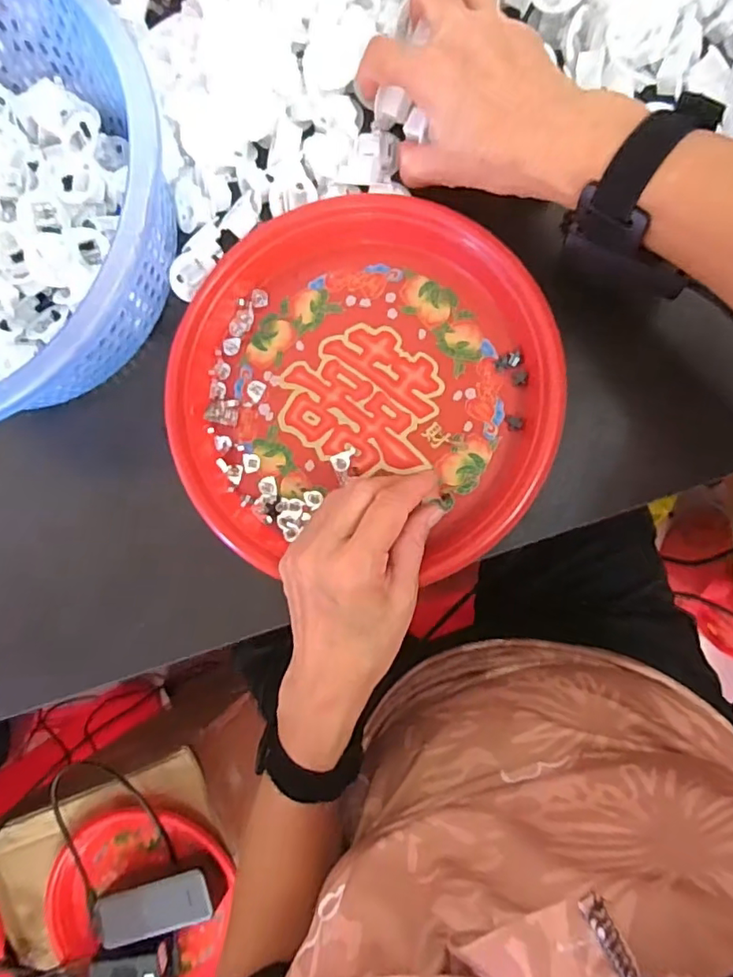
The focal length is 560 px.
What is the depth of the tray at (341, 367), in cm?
35.6
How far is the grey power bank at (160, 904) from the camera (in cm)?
60.0
